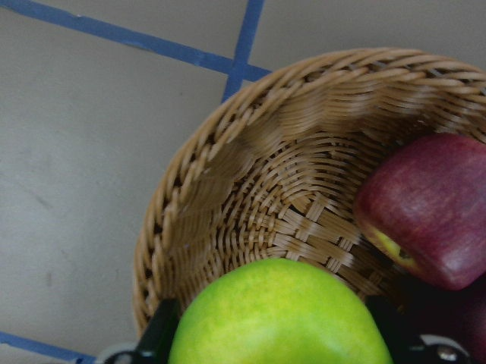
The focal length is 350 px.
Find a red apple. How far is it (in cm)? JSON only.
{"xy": [421, 205], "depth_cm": 17.1}
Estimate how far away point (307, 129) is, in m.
0.217
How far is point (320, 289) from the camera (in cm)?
13.0
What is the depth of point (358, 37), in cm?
22.6
